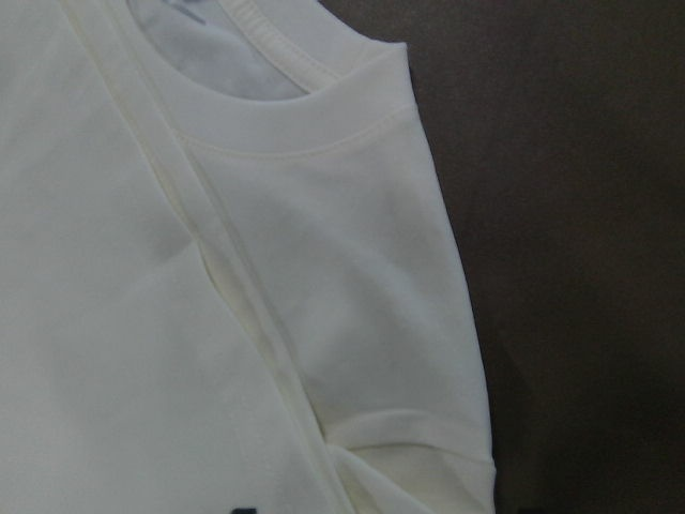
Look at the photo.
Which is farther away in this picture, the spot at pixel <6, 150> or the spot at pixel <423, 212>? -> The spot at pixel <6, 150>.
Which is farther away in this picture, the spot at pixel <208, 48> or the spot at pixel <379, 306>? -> The spot at pixel <208, 48>.
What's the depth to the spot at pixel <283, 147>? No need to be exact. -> 18 cm.
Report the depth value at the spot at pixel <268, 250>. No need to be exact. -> 18 cm.
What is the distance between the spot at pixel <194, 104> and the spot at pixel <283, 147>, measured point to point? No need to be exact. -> 4 cm.
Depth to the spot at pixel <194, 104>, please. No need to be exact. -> 19 cm.
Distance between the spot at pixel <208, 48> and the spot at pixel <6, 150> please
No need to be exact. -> 10 cm.
